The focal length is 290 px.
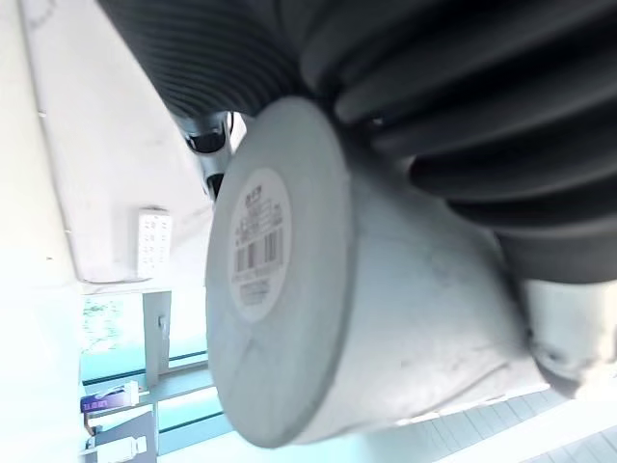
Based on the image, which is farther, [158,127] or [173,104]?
[158,127]

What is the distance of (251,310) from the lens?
8.0 cm

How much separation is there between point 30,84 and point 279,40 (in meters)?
0.62

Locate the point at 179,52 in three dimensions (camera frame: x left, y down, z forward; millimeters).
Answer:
(33, -44, 69)

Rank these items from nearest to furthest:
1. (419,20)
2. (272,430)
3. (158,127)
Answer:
(419,20) → (272,430) → (158,127)

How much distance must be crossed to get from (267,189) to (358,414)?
57 mm

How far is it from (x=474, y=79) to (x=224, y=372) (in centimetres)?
9.6

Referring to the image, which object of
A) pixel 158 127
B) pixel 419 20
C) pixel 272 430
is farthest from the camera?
pixel 158 127

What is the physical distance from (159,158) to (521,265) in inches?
26.17

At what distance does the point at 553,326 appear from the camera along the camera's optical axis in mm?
65

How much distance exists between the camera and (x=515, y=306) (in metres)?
0.07

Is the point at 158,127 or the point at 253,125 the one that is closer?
the point at 253,125

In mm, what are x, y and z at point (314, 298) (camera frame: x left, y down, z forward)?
(1, 12, 62)

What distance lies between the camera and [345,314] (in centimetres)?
5.6

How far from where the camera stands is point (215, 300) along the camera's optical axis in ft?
0.33

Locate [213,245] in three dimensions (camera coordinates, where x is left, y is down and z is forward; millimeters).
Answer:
(38, 2, 105)

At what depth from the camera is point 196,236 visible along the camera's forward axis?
30.02 inches

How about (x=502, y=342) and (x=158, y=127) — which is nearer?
(x=502, y=342)

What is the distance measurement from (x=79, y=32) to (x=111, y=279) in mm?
599

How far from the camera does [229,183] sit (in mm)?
96

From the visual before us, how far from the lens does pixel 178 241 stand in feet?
2.49

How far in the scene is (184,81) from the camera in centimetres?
7.8

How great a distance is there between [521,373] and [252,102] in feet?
0.34
